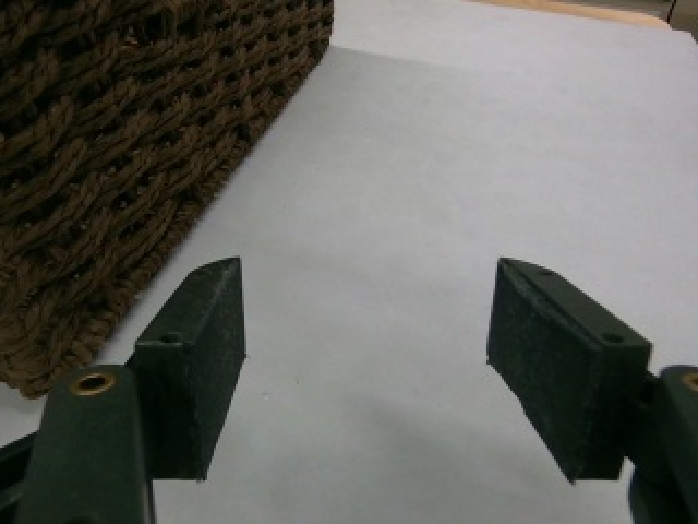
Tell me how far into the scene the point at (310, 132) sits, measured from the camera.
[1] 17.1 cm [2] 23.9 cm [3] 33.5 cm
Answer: [2] 23.9 cm
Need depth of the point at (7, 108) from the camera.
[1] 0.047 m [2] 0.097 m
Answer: [2] 0.097 m
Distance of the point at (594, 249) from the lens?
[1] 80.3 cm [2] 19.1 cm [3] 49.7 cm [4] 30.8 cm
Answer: [2] 19.1 cm
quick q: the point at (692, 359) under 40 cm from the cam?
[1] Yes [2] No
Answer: [1] Yes
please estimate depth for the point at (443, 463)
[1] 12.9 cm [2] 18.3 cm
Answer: [1] 12.9 cm
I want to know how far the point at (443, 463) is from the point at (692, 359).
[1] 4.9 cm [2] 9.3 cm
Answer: [2] 9.3 cm
